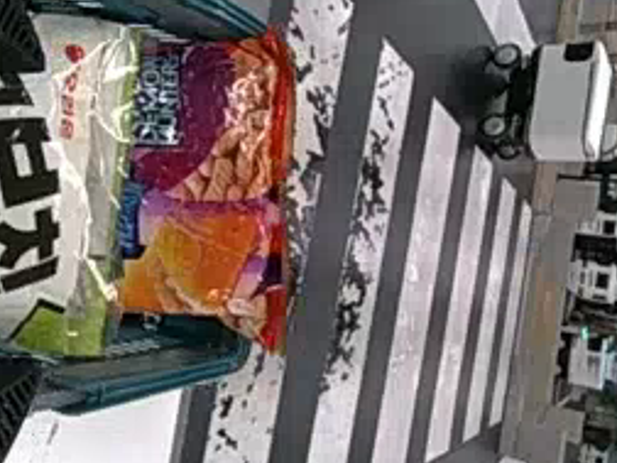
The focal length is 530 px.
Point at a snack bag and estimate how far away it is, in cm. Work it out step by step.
Location: (204, 233)
Edge pixels: (202, 315), (210, 45)
Apparent size = sqrt((210 - 202)^2 + (315 - 45)^2) = 270 px
Physical size ≈ 14.1 cm
Depth = focal length * physical size / apparent size = 530 * 14.1 / 270 = 27.7 cm
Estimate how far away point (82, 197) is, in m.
0.247
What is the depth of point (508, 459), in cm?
595.1
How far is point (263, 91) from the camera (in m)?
0.278
